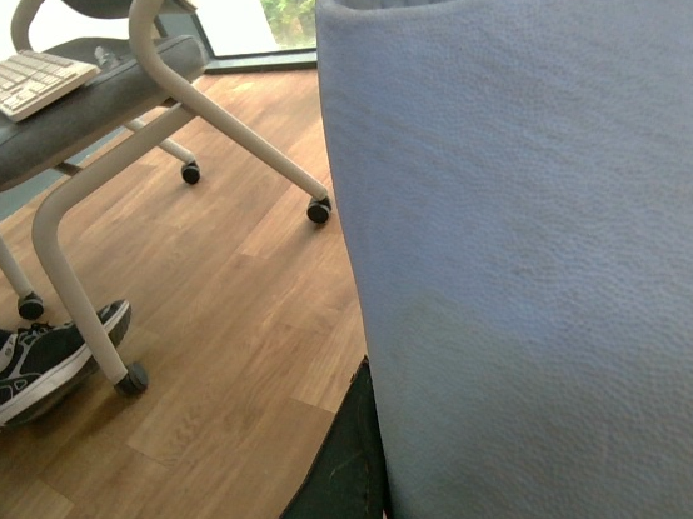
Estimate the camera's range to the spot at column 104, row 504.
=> 72.8 centimetres from the camera.
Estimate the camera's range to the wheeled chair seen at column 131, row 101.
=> 69.2 centimetres from the camera.
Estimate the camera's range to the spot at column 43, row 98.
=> 65.3 centimetres from the camera.
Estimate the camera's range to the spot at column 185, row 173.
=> 144.3 centimetres from the camera.
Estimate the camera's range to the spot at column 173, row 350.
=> 92.4 centimetres from the camera.
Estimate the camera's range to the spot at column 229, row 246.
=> 113.1 centimetres from the camera.
